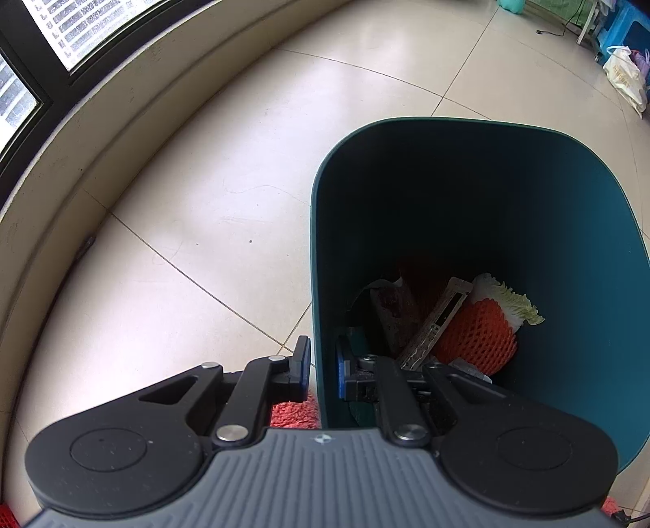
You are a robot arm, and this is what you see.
please estimate depth for point (557, 225)

7.7 inches

Find the depth of point (300, 396).

4.1 inches

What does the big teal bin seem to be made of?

It seems to be made of plastic.

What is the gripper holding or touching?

The rim of the teal bin

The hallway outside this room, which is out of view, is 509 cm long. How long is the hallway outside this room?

The hallway is 509 cm long.

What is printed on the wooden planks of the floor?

The floor isn't wooden planks; it is covered in large, pale, glossy tiles.

